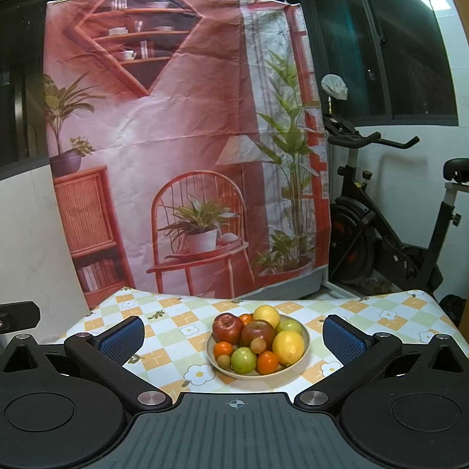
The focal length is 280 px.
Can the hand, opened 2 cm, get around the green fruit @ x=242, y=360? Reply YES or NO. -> NO.
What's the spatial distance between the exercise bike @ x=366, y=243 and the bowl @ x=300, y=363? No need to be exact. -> Approximately 107 cm.
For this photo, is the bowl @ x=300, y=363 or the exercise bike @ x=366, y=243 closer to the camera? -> The bowl.
